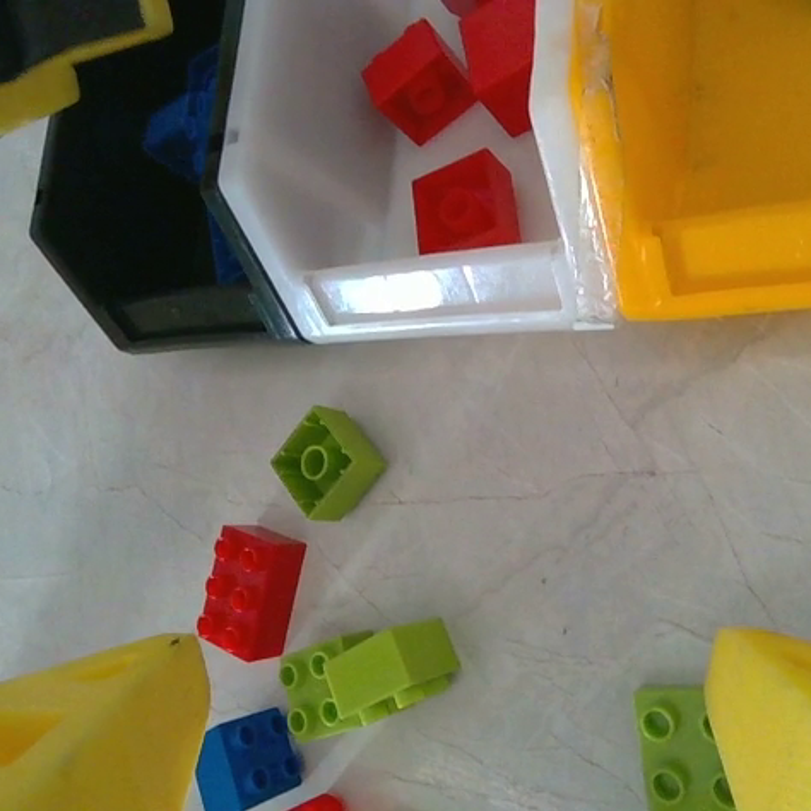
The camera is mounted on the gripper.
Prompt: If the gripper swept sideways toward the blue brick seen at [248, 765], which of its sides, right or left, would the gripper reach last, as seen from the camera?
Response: left

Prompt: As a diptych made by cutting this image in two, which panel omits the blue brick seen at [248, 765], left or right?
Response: right

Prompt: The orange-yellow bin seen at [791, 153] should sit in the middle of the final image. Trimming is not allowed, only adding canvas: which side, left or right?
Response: right

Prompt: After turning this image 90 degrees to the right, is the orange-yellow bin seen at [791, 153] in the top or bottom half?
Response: bottom

